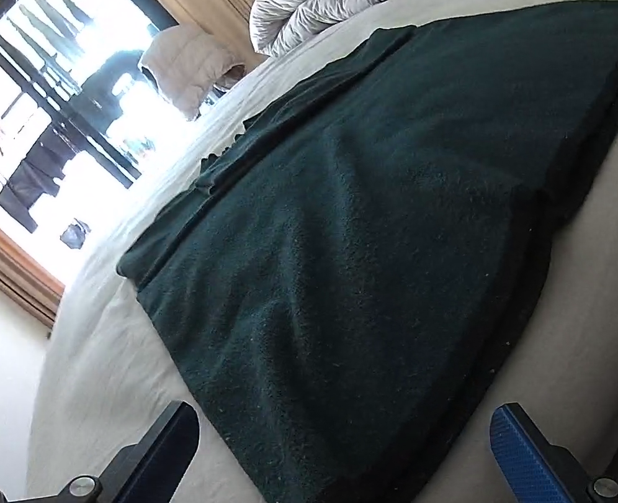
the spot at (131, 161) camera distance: 2.82 m
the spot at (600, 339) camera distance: 0.13 m
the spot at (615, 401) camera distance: 0.11 m
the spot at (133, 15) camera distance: 2.66 m
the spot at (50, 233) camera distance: 3.33 m
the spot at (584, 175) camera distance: 0.18 m
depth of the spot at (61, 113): 2.39 m
